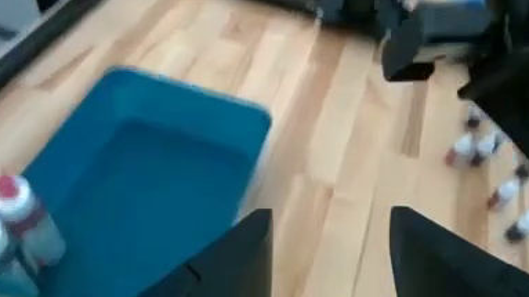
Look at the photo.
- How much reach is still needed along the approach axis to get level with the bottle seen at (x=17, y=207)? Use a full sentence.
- Projected onto the approach axis, the distance from the fingertips to the bottle seen at (x=17, y=207) comes to 7.9 in.
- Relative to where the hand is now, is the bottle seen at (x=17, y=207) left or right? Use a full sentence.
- To line up with the bottle seen at (x=17, y=207), the gripper must shift left.
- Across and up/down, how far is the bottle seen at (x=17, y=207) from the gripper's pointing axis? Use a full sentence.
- To line the gripper up with the bottle seen at (x=17, y=207) in its own frame, it should move 8.6 in left and 3.8 in down.
